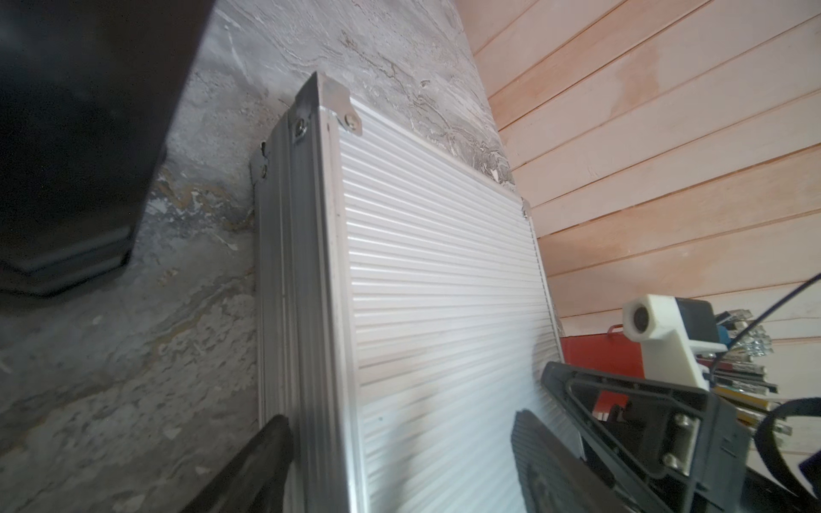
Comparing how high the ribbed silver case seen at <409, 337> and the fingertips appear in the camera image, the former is higher.
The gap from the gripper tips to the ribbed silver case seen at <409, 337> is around 28 millimeters.
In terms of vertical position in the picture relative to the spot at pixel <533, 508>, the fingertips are further up.
